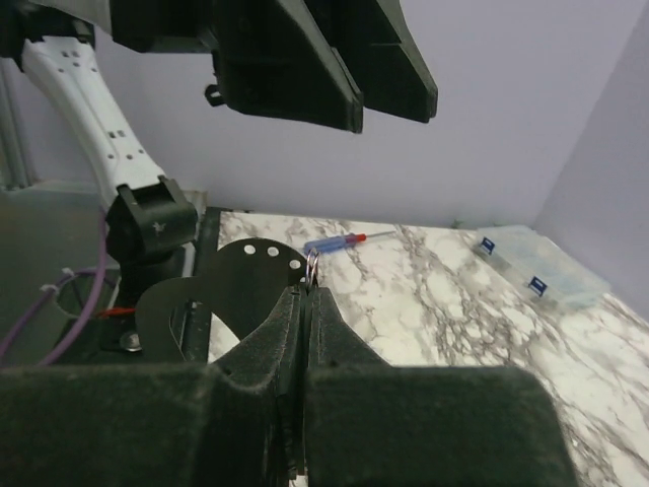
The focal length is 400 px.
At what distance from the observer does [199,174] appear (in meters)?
0.727

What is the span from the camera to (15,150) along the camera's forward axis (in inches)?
24.54

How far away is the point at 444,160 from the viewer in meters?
0.801

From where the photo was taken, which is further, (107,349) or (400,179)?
(400,179)

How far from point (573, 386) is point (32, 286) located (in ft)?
2.253

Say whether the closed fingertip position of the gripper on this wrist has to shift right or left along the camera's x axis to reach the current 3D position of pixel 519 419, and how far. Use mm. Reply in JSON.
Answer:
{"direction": "right", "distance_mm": 20}

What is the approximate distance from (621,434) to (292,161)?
625 millimetres

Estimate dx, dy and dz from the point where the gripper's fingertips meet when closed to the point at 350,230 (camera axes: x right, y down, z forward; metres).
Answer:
(0.048, -0.048, 0.592)

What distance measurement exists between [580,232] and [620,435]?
18.71 inches

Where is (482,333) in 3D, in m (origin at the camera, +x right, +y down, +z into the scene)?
(0.220, 0.123, 0.562)

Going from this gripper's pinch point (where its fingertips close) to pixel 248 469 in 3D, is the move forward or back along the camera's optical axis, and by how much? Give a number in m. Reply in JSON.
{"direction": "back", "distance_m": 0.095}

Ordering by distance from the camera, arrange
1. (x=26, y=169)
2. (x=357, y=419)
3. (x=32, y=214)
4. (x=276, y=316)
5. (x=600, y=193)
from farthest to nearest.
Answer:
(x=600, y=193)
(x=26, y=169)
(x=32, y=214)
(x=276, y=316)
(x=357, y=419)

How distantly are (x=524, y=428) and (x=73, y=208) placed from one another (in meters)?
0.736

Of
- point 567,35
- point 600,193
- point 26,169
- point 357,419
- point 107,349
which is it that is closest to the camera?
point 357,419

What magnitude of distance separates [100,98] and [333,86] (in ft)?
1.284

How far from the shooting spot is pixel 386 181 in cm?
80.3

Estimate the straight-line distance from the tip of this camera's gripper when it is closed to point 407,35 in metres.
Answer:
0.121

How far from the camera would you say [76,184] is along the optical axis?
0.687 m

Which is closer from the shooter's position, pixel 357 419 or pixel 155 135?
pixel 357 419

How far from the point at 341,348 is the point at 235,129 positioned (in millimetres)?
668

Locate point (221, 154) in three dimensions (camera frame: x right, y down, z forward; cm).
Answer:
(-19.1, -16.5, 71.4)

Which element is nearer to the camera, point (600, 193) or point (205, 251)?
point (205, 251)

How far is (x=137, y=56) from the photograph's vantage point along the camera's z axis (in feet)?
1.979

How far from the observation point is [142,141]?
0.676 metres

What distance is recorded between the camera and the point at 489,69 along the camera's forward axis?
713mm

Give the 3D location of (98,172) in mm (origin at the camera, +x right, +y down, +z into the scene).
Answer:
(-245, -79, 422)

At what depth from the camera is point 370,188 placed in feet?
2.643
